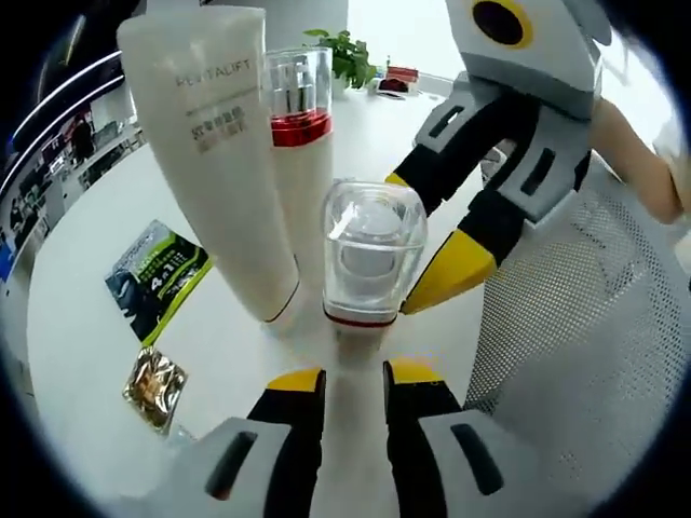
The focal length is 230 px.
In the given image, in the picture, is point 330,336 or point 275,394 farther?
point 330,336

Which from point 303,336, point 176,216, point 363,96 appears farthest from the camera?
point 363,96

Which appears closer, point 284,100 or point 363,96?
point 284,100

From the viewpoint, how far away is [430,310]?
6.89 inches

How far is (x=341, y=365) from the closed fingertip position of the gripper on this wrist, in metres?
0.031

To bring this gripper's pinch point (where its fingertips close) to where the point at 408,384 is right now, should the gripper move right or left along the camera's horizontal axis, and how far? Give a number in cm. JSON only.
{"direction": "right", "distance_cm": 2.5}

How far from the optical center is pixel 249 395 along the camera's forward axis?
0.124 meters

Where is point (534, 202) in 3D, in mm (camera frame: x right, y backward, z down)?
(72, -65, -22)

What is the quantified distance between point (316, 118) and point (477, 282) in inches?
4.18

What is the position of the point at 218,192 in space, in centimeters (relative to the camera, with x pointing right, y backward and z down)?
(-4.3, -6.4, -2.2)

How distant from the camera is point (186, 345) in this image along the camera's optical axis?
13.9cm

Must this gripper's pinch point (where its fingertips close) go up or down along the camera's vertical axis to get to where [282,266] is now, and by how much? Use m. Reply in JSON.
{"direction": "up", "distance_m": 0.046}

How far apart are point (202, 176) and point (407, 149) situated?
0.416m

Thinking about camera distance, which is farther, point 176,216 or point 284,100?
point 176,216

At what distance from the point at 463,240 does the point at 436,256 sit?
14 mm

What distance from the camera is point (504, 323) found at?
0.166m

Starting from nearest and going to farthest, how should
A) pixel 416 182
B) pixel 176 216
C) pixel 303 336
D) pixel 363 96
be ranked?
pixel 416 182, pixel 303 336, pixel 176 216, pixel 363 96

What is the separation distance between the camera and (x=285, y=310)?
13.9cm

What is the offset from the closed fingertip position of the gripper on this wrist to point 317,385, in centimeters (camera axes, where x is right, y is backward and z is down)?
(-1.2, 3.5, 0.6)

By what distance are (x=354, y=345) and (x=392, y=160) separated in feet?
1.010

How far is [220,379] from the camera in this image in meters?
0.127

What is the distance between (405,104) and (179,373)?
3.440ft

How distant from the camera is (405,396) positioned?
0.070 meters

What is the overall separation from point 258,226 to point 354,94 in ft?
3.560

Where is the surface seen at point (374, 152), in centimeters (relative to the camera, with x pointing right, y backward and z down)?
(4.1, -37.0, -18.5)

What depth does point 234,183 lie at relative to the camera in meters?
0.069

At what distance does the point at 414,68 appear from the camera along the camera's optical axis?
113.3 cm
